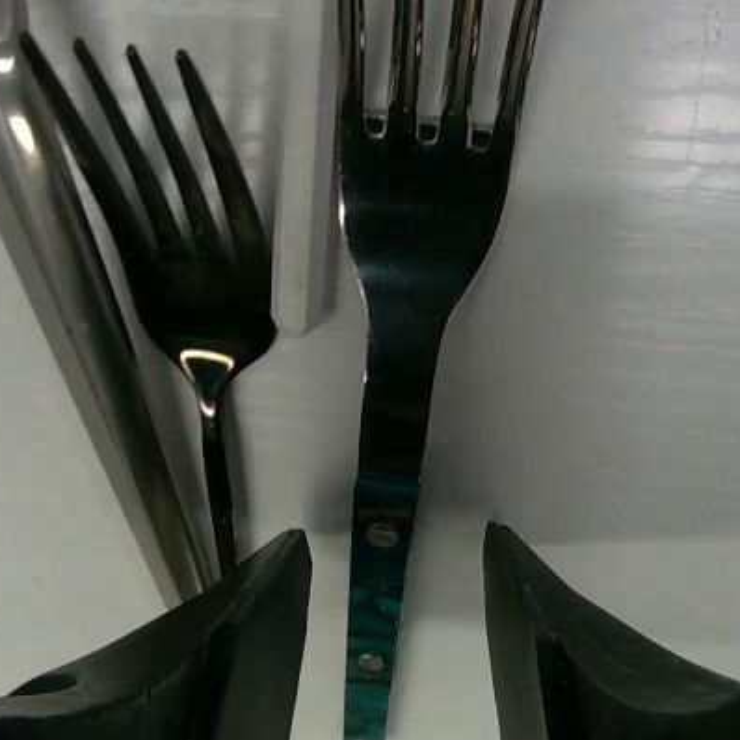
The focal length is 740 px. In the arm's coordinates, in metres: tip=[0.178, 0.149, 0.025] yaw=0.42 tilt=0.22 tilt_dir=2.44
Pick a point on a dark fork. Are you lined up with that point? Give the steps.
Dark fork: pixel (201, 289)
Going straight down, the gripper lands at: (396, 542)
Gap right in the picture ~ -0.029 m
Gap up in the picture ~ 0.055 m
Picture right, in the arm's axes = (cos(yaw), sin(yaw)) = (cos(0.42), sin(0.42)) = (0.913, 0.408)
Picture up, in the arm's axes = (-sin(yaw), cos(yaw)) = (-0.408, 0.913)
Move = gap right * picture right + gap up * picture up = -0.029 * (0.913, 0.408) + 0.055 * (-0.408, 0.913) = (-0.049, 0.038) m
New position = tip + move = (0.178, 0.149) + (-0.049, 0.038) = (0.129, 0.187) m
Length of the move = sqrt((-0.049)**2 + 0.038**2) = 0.062 m
Lined up (within 0.02 m)? 0.062 >= 0.02, so no
